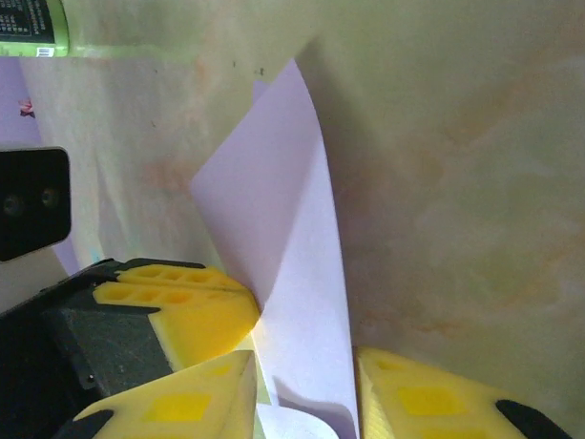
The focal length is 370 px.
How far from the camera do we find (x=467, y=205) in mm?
80

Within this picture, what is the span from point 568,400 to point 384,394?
0.040 metres

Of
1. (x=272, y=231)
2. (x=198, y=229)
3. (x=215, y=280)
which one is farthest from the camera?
(x=198, y=229)

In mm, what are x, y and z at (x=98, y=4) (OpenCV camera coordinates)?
(-121, -134, 229)

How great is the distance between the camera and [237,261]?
16.1cm

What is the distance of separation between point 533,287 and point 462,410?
0.030 meters

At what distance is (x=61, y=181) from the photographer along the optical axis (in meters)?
0.166

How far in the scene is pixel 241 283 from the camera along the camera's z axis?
6.38 inches

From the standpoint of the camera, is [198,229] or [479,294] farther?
[198,229]

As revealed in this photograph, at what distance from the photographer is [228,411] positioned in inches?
2.51

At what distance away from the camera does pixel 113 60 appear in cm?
23.3

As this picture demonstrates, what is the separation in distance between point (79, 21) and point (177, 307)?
0.814 ft

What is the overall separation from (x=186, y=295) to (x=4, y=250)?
70 mm

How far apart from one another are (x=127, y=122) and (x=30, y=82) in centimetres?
41.4

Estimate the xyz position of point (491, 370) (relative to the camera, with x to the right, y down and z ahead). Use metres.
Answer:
(0.046, 0.035, 0.085)

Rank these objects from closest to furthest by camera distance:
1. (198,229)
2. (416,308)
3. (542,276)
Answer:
(542,276) → (416,308) → (198,229)

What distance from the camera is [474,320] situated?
0.085m

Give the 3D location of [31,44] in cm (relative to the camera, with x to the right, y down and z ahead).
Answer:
(-20.5, -13.8, 29.0)

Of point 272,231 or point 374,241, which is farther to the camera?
point 272,231

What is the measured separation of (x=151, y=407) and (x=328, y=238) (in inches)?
2.59

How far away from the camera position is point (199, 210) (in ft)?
0.593

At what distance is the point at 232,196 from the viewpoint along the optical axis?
0.497ft
